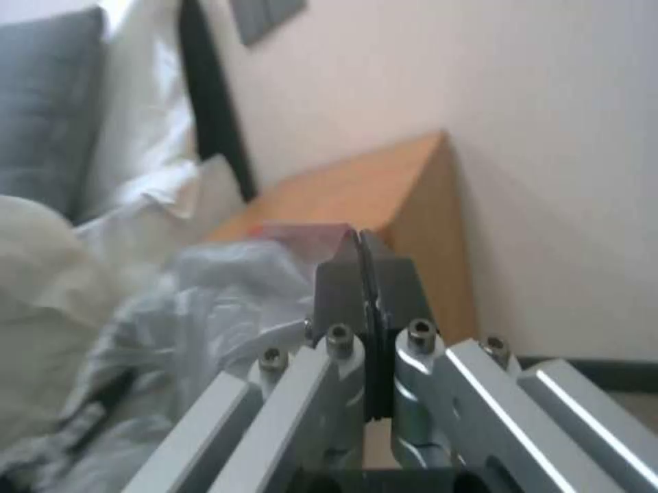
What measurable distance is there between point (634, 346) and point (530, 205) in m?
0.264

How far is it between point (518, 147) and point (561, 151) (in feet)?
0.208

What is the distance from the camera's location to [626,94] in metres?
0.480

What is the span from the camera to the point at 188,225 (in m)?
0.661

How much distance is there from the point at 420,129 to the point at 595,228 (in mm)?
319

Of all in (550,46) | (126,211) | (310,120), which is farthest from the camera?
(310,120)

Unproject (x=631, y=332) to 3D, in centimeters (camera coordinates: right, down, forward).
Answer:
(53.1, 11.4, 57.6)

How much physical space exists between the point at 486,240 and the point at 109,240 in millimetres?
678

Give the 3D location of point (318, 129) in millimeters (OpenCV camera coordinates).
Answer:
(-25, -191, 722)

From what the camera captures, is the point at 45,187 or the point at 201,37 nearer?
the point at 45,187

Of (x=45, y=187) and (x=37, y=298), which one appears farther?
(x=45, y=187)

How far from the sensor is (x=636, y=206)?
516 millimetres

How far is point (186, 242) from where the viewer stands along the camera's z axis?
66.7cm

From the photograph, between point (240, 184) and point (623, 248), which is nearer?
point (623, 248)

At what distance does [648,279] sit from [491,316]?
249 mm

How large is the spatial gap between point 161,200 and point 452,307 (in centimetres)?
54.0

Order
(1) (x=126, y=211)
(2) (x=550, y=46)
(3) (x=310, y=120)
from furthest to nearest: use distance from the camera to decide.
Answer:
(3) (x=310, y=120) → (1) (x=126, y=211) → (2) (x=550, y=46)

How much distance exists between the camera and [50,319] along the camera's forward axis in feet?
1.336

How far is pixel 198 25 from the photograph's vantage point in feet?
2.456

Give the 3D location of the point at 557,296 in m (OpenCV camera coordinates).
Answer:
(0.424, 0.071, 0.612)

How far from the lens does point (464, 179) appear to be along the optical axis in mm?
619

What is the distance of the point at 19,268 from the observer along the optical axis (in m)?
0.372

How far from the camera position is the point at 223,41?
754mm
